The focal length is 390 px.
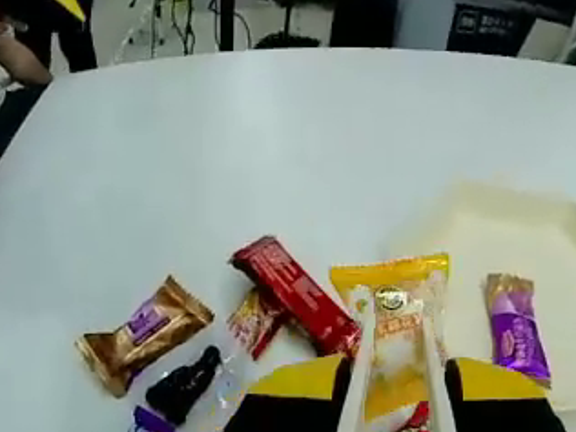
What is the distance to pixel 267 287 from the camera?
22.7 centimetres

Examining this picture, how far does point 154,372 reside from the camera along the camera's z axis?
8.08 inches

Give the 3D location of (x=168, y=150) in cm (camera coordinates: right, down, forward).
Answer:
(-12.5, -6.4, 38.0)

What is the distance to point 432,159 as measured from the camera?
1.235ft

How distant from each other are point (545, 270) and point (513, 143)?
0.717 ft

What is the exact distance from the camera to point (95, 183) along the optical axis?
0.341 m

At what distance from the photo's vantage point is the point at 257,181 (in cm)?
34.6

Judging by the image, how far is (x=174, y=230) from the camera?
299mm

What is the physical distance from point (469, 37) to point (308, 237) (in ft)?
6.920

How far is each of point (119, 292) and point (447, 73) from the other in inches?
22.71

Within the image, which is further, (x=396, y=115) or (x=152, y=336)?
(x=396, y=115)

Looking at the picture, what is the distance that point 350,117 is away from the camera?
43.7 cm

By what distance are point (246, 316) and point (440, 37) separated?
85.59 inches

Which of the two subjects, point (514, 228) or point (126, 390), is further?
point (514, 228)

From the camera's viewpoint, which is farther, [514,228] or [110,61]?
[110,61]

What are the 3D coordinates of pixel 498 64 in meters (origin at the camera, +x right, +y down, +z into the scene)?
(0.411, -0.305, 0.645)

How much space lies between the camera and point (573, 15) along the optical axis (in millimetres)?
1696

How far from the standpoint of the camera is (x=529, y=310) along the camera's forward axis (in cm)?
20.9

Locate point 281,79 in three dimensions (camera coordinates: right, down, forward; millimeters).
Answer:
(-14, -187, 513)

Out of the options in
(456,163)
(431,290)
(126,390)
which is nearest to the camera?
(431,290)

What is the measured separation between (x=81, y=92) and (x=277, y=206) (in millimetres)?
389

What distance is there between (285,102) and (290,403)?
0.417 meters

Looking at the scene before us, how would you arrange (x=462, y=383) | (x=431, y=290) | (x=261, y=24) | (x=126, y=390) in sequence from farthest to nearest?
(x=261, y=24)
(x=126, y=390)
(x=431, y=290)
(x=462, y=383)
